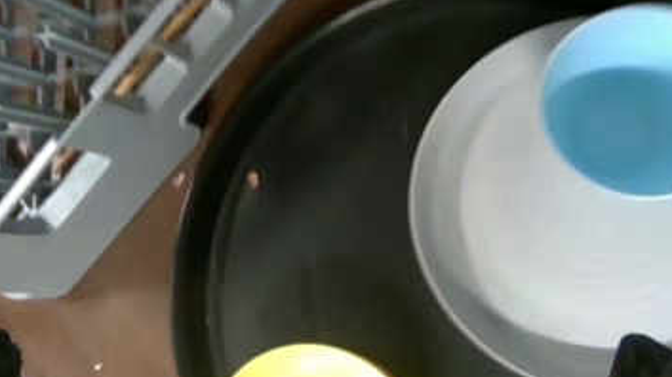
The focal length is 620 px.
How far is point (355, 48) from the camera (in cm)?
37.6
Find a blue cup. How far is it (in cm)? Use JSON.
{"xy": [648, 94], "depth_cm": 28.1}
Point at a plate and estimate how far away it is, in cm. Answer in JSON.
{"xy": [568, 265], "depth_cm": 32.1}
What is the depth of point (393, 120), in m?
0.363
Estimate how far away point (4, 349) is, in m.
0.091
